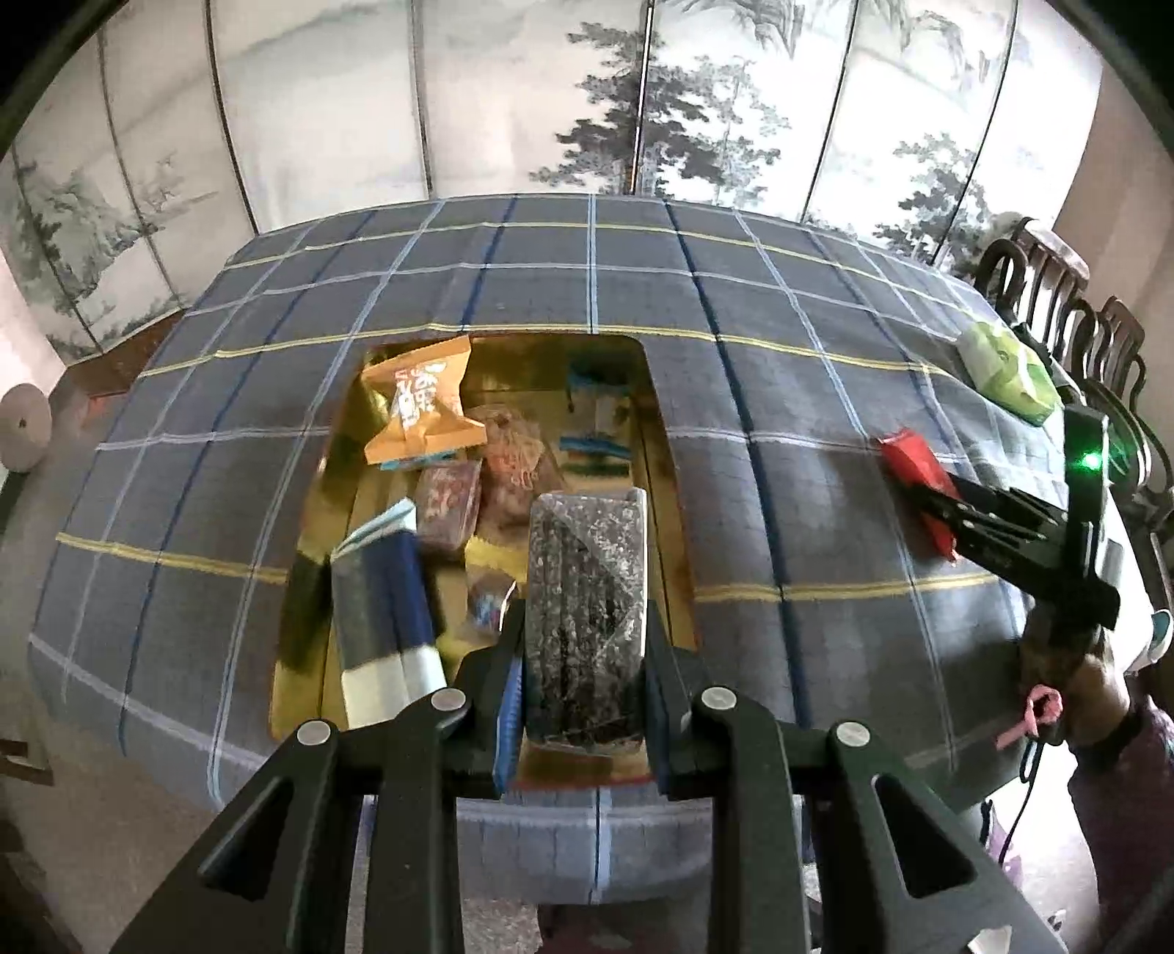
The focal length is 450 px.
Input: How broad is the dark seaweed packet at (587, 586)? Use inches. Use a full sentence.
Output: To grasp the dark seaweed packet at (587, 586), the gripper must open about 1.1 inches.
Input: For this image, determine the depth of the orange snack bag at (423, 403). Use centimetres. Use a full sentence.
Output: The distance from the camera to the orange snack bag at (423, 403) is 22.1 centimetres.
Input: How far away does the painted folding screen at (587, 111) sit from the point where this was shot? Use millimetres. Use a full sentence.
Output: From the lens, the painted folding screen at (587, 111) is about 707 millimetres away.
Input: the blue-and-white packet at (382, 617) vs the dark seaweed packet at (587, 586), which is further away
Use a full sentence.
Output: Of the blue-and-white packet at (382, 617) and the dark seaweed packet at (587, 586), the one sitting further away is the blue-and-white packet.
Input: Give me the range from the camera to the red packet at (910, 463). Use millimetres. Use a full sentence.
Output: In camera coordinates, the red packet at (910, 463) has a depth of 255 millimetres.
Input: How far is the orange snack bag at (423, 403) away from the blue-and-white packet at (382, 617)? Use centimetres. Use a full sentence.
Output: The distance from the orange snack bag at (423, 403) to the blue-and-white packet at (382, 617) is 10.9 centimetres.
